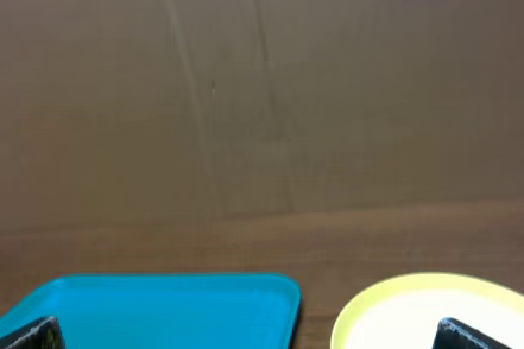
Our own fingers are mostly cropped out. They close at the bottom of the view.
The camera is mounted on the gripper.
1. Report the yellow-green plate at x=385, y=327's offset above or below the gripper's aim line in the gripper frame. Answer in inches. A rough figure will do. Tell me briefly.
You'd move 8 inches down.
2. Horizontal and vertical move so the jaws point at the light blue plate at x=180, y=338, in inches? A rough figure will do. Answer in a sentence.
Aiming the tool tip at the light blue plate at x=180, y=338 without moving forward requires 3 inches left and 10 inches down.
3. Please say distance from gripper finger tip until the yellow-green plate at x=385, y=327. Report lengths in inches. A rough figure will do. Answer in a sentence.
Measured from the fingertips, the yellow-green plate at x=385, y=327 is 12 inches away.
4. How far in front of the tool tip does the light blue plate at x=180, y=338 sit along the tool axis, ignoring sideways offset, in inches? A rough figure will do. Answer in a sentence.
Along the tool axis, the light blue plate at x=180, y=338 sits beyond the tool tip by 10 inches.
